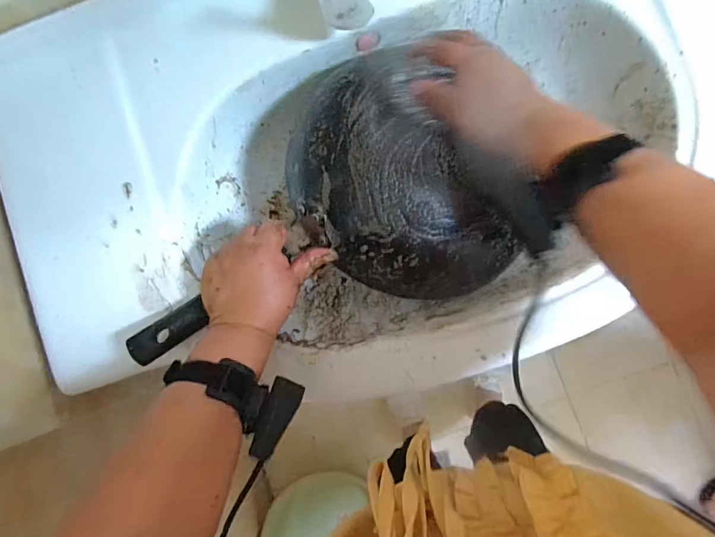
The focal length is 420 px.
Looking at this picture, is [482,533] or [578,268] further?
[578,268]

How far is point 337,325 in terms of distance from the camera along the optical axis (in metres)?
0.484

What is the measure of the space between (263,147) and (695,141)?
0.475m

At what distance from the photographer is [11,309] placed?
483mm

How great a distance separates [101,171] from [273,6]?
259mm

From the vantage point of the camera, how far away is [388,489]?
0.240 meters

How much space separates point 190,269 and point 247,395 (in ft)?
0.562

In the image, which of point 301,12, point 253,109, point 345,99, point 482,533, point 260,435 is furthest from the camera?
point 253,109

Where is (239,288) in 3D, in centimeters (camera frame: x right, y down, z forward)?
(-10.8, 1.9, 38.9)

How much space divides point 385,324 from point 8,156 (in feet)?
1.491

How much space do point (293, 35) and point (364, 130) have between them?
16.0 centimetres

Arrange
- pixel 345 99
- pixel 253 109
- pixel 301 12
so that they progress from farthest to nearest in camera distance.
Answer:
1. pixel 253 109
2. pixel 301 12
3. pixel 345 99

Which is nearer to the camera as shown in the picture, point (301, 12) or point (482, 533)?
point (482, 533)

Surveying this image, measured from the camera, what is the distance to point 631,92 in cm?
46.1

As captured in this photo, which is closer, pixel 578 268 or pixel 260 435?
pixel 260 435

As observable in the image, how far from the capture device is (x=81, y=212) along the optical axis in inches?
18.04

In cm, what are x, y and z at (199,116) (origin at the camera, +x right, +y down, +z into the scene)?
(-17.6, -17.0, 47.3)

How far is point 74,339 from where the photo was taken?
451 mm

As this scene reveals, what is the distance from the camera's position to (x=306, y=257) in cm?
42.5

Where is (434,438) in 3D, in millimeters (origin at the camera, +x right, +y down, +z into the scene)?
(223, 489, 1218)

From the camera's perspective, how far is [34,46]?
46.1 centimetres

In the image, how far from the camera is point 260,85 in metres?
0.486

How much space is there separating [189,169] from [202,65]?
11.6 centimetres
